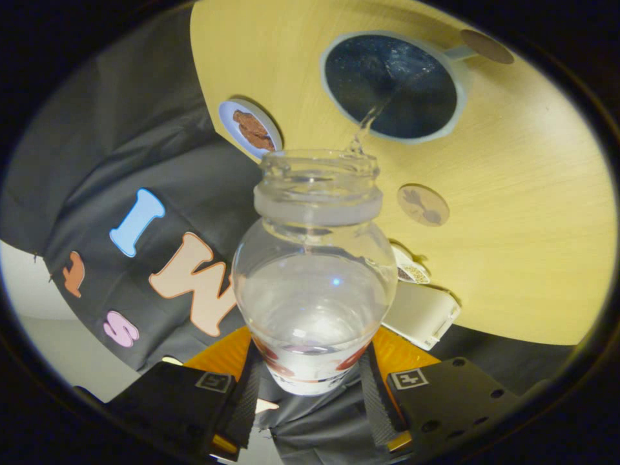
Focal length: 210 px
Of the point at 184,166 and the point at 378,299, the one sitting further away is the point at 184,166.
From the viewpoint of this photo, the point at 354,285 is 0.071 m away.
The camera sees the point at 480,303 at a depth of 0.368 m.
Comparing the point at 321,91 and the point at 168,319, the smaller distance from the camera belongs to the point at 321,91.
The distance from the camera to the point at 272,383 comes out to 0.705 m.
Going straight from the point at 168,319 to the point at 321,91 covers 0.954 m.
